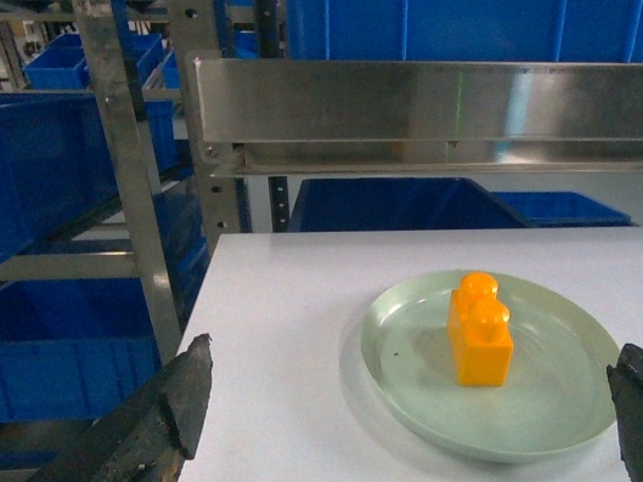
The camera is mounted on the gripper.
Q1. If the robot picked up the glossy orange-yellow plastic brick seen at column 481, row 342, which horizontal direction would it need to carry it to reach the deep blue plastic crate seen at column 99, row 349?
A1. left

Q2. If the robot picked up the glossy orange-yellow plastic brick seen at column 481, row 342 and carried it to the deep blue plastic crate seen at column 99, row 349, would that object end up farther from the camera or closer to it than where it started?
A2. farther

